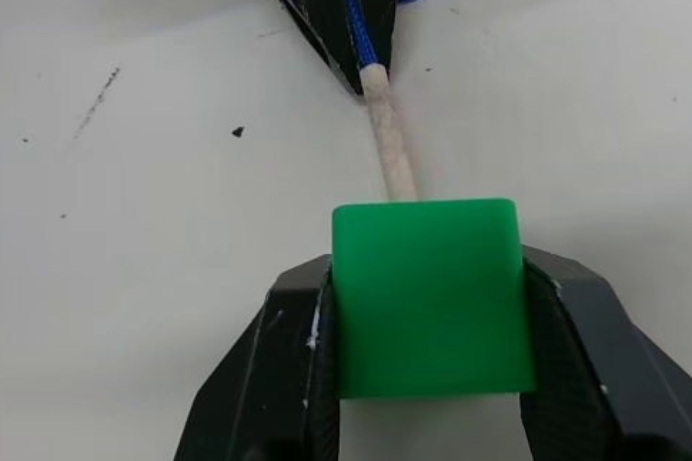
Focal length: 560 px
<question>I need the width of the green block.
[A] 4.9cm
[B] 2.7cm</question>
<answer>B</answer>
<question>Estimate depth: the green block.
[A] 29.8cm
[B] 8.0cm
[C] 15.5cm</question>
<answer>B</answer>
